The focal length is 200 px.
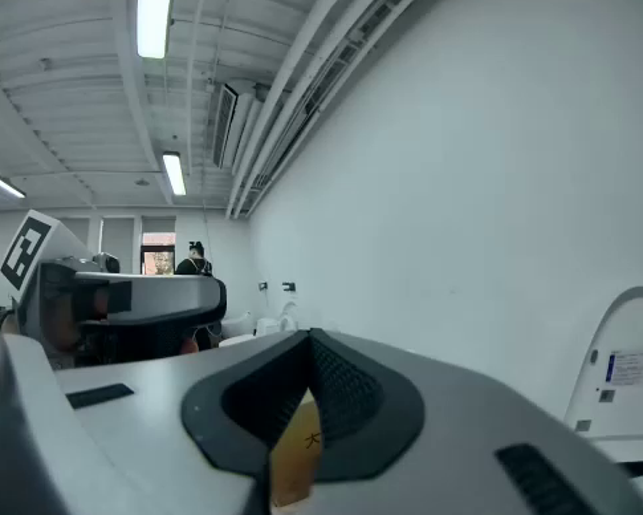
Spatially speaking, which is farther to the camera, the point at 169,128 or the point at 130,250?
the point at 130,250

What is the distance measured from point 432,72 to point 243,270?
12.947ft

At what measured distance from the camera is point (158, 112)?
1334 mm

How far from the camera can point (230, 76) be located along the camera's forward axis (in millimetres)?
1212

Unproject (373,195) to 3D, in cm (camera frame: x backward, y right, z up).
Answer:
(-113.8, 31.1, 36.4)

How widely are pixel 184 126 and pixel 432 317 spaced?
2743 millimetres

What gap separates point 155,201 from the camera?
307.7 cm

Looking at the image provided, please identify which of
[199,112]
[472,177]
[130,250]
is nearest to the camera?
[472,177]

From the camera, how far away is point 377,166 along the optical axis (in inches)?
42.81

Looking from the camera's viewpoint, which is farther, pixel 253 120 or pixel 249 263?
pixel 249 263

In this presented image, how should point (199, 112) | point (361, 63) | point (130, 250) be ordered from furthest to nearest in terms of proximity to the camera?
1. point (130, 250)
2. point (199, 112)
3. point (361, 63)

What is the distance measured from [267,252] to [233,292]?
1.33 metres

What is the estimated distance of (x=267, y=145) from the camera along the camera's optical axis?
1800 mm

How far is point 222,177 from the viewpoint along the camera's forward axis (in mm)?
2889

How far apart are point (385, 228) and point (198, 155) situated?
2591 mm

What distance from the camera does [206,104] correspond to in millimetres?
1442

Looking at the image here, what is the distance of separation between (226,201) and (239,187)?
120.3 cm

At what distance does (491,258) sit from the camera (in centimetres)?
64.1

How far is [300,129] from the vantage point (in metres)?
1.69

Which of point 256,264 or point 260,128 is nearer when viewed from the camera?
point 260,128

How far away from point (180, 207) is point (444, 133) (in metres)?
4.44

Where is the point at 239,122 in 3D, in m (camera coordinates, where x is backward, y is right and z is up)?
(-1.558, -0.780, 1.260)

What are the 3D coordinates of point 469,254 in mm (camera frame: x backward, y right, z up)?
(-714, 603, 1)
